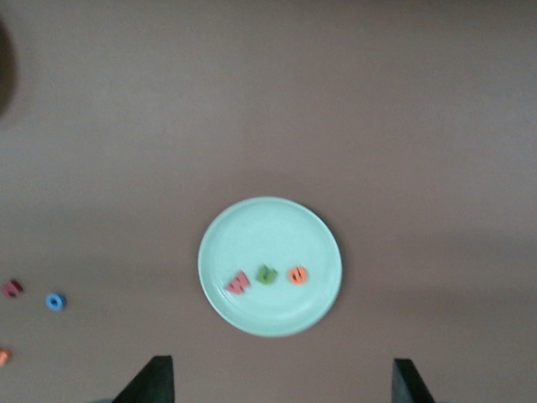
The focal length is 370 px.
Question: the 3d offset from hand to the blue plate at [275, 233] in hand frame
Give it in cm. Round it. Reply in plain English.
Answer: For the tool tip to get to the blue plate at [275, 233], move it 4 cm to the left, 1 cm up and 37 cm forward.

